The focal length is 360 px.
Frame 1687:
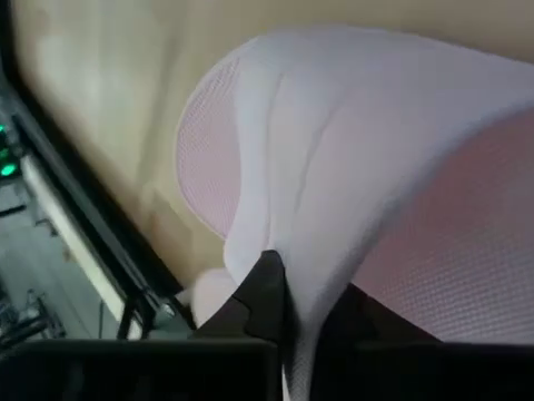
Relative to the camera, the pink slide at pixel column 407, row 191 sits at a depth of 7.7 centimetres.
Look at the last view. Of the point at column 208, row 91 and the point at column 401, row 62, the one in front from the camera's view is the point at column 401, row 62.
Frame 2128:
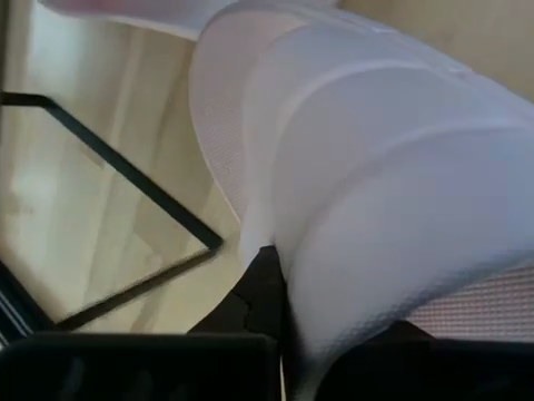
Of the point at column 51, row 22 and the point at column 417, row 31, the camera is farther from the point at column 51, row 22.
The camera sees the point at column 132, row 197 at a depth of 25.2 centimetres.
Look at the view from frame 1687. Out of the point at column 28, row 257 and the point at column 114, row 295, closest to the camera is the point at column 114, row 295.
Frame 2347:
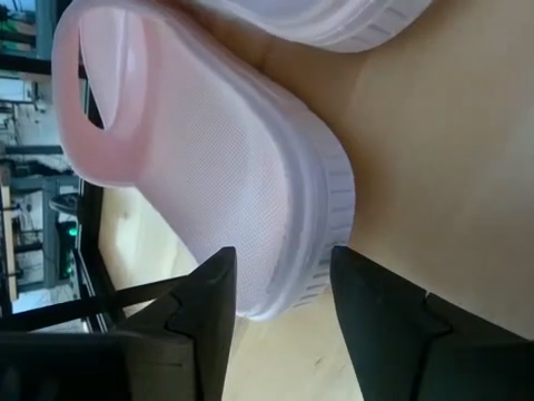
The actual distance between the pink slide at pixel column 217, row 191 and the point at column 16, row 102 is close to 401.4 centimetres.
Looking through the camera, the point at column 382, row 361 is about 7.7 centimetres away.
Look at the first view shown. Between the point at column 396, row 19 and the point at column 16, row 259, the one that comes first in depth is the point at column 396, row 19.
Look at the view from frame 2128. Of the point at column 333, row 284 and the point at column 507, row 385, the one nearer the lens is the point at column 507, row 385.
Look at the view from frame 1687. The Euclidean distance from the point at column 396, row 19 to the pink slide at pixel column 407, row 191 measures 6.3 centimetres.
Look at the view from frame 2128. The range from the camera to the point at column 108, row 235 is 27.1 centimetres.
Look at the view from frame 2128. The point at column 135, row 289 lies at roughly 26.6 centimetres from the camera.
